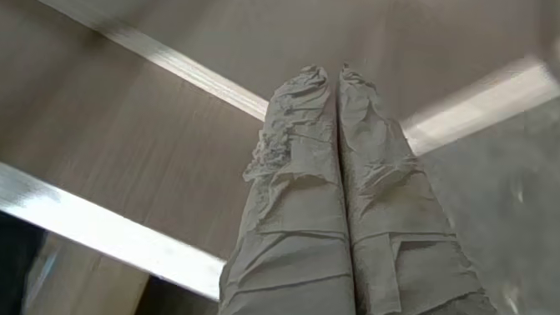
Guess how far the spot at (92, 235) is from the lens. Use centimeters. Number only.
Answer: 22.8
How far back from the lens is the spot at (16, 59)? Use centimeters. Number only.
Answer: 21.4
Calculate the distance from the spot at (16, 59) to the spot at (448, 29). Use centimeters. Number only.
Answer: 18.8
how about the spot at (135, 146), is it farther than 40 cm from the camera
(yes/no)
Answer: No
How far from the camera would you say the spot at (448, 29) is? Use centimeters. Number only.
Answer: 24.5
Range to the spot at (421, 68)? Use centimeters. Number only.
Answer: 25.2
Quick one: depth of the spot at (254, 92)? Use centimeters. Number only.
Answer: 25.3
Estimate depth: the spot at (169, 193). Use centimeters. Number only.
Answer: 23.0
